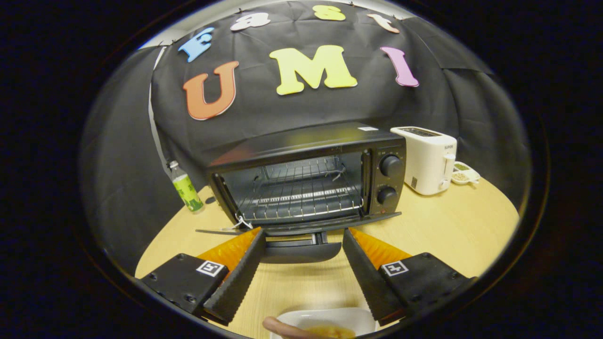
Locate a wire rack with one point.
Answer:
[301,195]

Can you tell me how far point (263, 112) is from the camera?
558 mm

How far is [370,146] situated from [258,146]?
7.66 inches

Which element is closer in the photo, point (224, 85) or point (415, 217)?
point (415, 217)

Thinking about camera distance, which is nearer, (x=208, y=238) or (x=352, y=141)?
(x=352, y=141)

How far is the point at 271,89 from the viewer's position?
531 mm

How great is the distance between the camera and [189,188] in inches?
15.49

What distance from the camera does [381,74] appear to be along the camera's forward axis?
0.50 metres

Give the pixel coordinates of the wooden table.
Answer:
[447,226]

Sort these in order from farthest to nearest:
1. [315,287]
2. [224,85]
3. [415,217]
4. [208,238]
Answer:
1. [224,85]
2. [208,238]
3. [415,217]
4. [315,287]

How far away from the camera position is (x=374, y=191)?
0.785 feet

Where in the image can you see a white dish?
(351, 316)

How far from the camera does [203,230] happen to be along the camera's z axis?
325 millimetres

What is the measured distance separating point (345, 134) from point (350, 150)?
0.06 m

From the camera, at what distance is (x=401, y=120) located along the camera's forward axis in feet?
1.91

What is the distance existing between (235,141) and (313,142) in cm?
48.5

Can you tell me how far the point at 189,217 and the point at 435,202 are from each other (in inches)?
30.03

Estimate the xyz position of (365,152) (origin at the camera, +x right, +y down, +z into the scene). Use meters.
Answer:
(0.087, -0.039, 0.209)

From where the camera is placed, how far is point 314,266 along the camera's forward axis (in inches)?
8.49

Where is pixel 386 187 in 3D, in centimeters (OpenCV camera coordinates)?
(13.6, 2.2, 23.4)
